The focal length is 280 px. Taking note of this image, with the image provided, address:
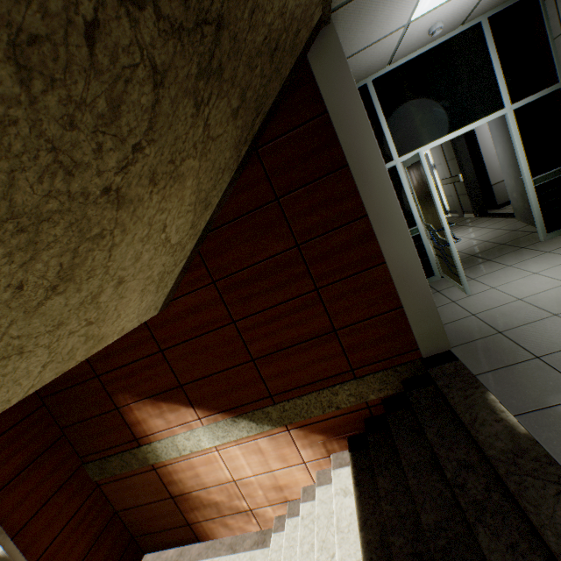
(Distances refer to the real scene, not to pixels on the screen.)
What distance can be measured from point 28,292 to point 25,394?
858 millimetres

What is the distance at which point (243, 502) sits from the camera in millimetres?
3766

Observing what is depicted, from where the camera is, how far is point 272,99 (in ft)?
7.64

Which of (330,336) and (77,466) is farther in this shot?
(77,466)

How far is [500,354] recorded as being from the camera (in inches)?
99.3

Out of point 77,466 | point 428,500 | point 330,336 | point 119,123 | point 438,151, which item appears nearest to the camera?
point 119,123

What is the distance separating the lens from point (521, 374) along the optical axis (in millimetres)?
2229

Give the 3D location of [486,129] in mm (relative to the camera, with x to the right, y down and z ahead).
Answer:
(4968, -3639, 6750)

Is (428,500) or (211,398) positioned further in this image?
(211,398)

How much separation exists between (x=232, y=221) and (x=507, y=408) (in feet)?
9.06

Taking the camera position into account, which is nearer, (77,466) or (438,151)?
(77,466)

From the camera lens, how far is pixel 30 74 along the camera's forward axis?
0.74 m

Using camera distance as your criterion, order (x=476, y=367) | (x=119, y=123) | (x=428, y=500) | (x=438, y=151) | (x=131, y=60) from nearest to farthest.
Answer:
(x=131, y=60)
(x=119, y=123)
(x=428, y=500)
(x=476, y=367)
(x=438, y=151)

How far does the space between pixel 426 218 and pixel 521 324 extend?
81.6 inches

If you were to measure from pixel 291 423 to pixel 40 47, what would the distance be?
11.8ft

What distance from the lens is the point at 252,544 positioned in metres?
3.69

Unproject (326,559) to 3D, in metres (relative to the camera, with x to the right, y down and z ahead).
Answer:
(0.42, 2.55, 2.56)

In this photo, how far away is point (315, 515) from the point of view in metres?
3.15

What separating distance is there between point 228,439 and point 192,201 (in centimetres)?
294

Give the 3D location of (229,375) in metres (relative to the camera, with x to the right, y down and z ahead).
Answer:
(-0.61, 1.13, 3.33)

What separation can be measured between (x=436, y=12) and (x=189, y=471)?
634 cm

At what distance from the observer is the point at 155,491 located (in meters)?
3.92

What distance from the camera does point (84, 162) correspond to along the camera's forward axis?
41.5 inches
